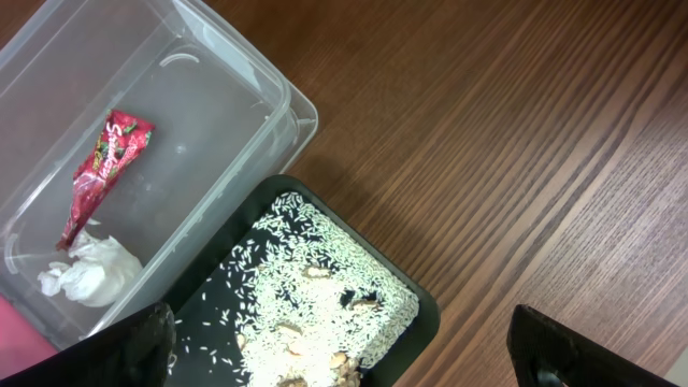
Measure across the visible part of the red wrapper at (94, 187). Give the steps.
Actual size ≈ 13.4 cm
Edges: (59, 249), (135, 117)
Size in pixels = √((135 − 59)² + (249 − 117)²) = 152 px
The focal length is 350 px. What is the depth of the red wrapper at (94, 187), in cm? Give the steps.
Depth = focal length × actual size ÷ size in pixels = 350 × 13.4 ÷ 152 = 30.9 cm
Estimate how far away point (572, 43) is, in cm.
32.7
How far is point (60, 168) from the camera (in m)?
0.337
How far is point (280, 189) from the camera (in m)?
0.320
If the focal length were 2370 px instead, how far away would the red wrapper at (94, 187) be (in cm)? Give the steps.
Depth = focal length × actual size ÷ size in pixels = 2370 × 13.4 ÷ 152 = 208.9 cm
